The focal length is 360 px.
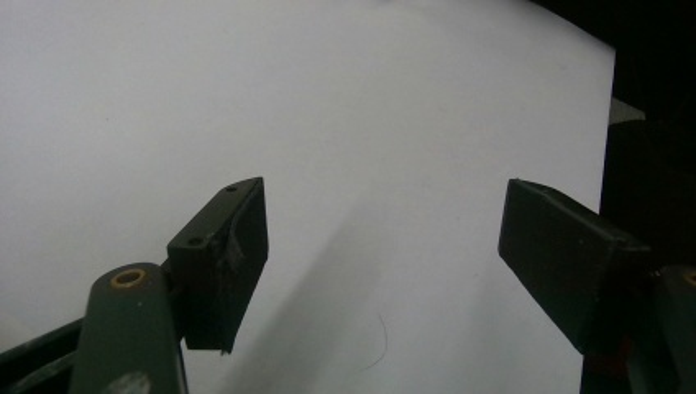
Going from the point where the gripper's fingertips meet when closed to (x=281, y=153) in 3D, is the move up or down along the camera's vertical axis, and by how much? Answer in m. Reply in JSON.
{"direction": "up", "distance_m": 0.028}

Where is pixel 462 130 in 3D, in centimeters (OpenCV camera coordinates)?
(7.0, -4.0, 21.5)

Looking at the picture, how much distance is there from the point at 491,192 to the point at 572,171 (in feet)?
0.20

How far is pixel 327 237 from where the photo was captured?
0.16m

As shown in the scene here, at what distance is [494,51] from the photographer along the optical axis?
27.7 centimetres

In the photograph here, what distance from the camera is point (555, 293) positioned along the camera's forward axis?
0.267 feet

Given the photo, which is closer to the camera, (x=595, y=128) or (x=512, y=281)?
(x=512, y=281)

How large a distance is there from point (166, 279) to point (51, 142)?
0.464 feet

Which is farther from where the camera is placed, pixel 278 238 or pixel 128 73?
pixel 128 73

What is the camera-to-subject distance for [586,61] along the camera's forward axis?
29.0 centimetres

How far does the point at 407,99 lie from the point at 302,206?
10.6cm

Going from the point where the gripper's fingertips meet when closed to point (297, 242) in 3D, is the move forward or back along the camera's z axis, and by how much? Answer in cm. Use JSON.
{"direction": "forward", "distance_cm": 4.1}

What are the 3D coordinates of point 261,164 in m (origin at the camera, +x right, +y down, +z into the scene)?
(-0.041, -0.015, 0.174)

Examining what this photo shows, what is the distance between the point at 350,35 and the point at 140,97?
0.15m

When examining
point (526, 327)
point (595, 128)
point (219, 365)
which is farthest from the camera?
point (595, 128)

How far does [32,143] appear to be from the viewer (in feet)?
0.52

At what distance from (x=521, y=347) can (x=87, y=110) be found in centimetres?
22.6

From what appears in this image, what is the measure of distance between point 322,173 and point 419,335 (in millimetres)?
87

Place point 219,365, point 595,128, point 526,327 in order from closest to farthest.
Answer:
point 219,365, point 526,327, point 595,128

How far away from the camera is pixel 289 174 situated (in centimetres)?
17.3

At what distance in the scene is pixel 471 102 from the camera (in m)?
0.23

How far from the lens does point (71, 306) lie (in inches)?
4.83

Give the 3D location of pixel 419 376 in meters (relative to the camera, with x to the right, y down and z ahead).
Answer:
(0.027, 0.066, 0.130)

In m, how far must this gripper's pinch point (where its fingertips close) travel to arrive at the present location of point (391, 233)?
0.05

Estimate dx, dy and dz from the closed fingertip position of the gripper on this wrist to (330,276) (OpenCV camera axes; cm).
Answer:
(-1.7, 2.6, 3.4)

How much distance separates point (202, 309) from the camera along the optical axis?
69 millimetres

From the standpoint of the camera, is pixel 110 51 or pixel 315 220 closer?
pixel 315 220
